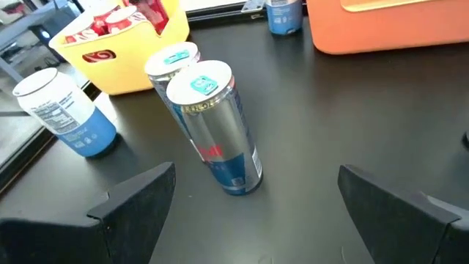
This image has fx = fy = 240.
[request] In this image, is the blue can @ <66, 114> narrower than 5 inches? Answer yes or no. If it isn't there, say 'absent'.
[reply] yes
[request] Check whether the camera can see an orange bin. Answer yes or no.
[reply] yes
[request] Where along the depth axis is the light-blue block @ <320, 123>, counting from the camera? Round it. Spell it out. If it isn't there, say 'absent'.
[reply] absent
